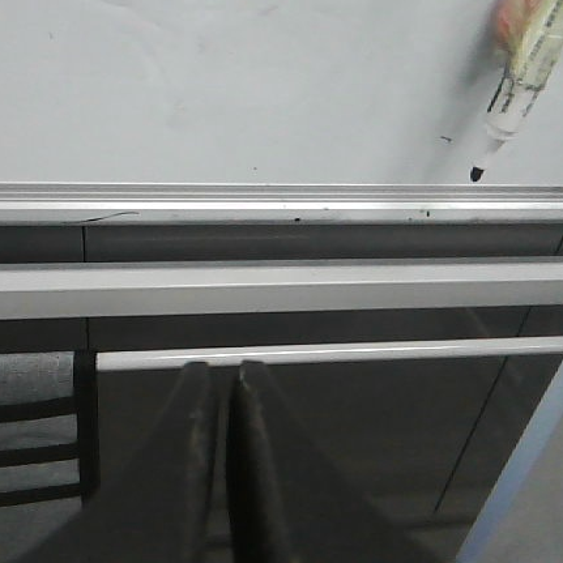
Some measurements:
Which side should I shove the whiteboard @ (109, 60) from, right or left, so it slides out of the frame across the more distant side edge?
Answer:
Left.
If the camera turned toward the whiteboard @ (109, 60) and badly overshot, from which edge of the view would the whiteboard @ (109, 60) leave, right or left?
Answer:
Right.
